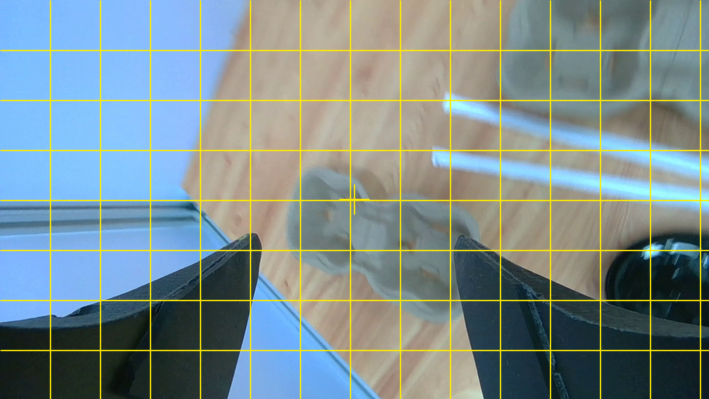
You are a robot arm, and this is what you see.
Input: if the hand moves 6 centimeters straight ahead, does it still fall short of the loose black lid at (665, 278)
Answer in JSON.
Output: {"estimate": false}
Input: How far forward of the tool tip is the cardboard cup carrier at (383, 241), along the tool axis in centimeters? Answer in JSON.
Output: {"estimate_cm": 11.0}
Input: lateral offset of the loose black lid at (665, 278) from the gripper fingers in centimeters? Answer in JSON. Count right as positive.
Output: {"right_cm": 21.3}
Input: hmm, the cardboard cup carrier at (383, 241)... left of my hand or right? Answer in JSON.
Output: {"estimate": "right"}
